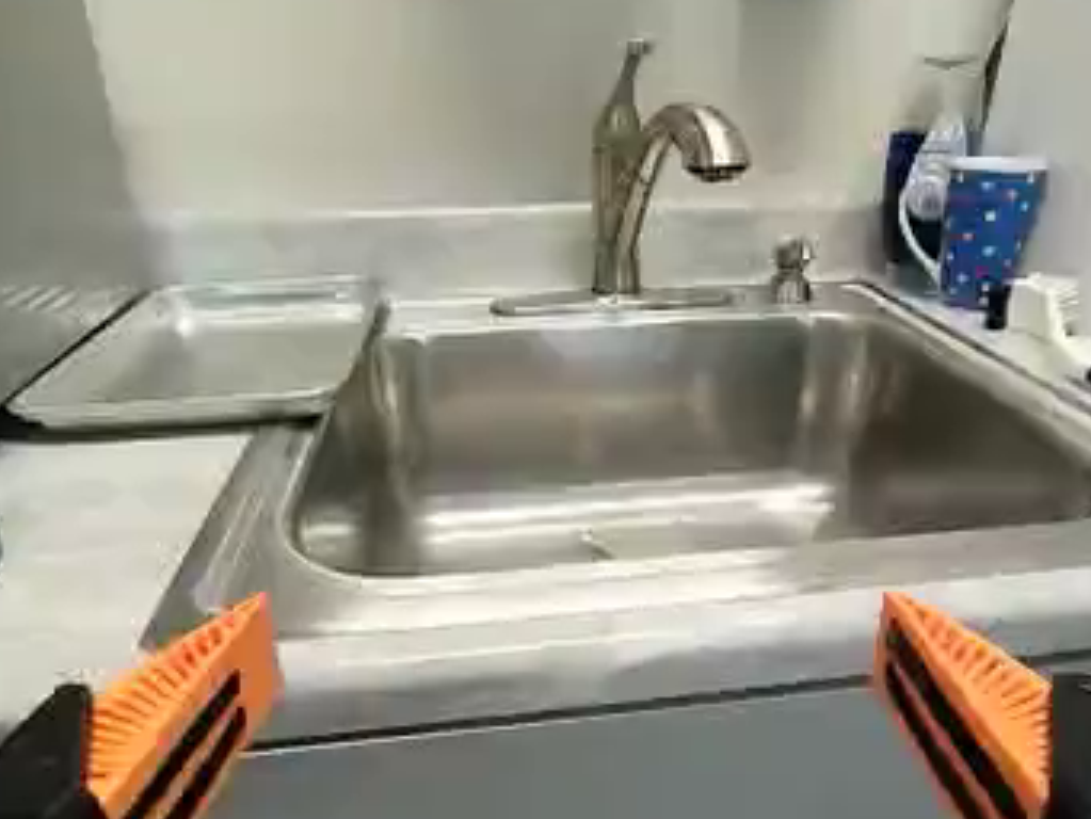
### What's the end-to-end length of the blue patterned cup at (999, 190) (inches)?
My estimate is 5.7 in.

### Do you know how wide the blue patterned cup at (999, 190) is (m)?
Just about 0.079 m.

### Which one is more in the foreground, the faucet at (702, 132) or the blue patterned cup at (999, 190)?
Going with the faucet.

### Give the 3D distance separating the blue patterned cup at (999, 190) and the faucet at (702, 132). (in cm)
It comes to 36.9 cm.

